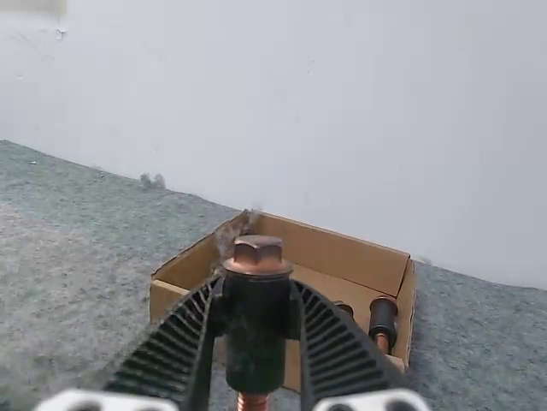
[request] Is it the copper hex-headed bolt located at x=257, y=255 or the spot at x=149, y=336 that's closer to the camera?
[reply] the spot at x=149, y=336
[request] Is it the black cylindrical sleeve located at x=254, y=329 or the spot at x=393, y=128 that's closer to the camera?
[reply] the black cylindrical sleeve located at x=254, y=329
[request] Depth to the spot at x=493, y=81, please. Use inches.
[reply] 14.6 in
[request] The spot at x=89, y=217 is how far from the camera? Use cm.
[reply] 43.4 cm
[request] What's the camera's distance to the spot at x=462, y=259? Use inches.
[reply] 17.0 in
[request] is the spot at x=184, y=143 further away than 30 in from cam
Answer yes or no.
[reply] no
